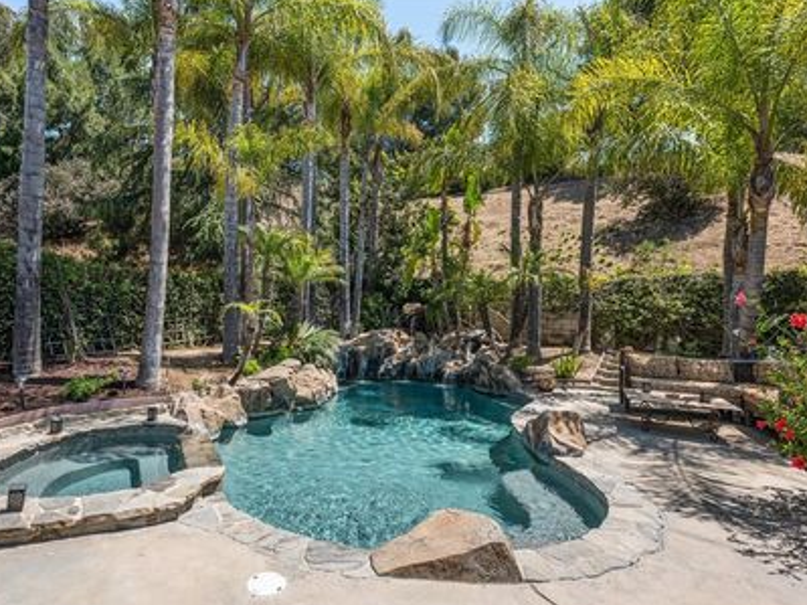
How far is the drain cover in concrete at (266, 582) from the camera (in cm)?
431.2
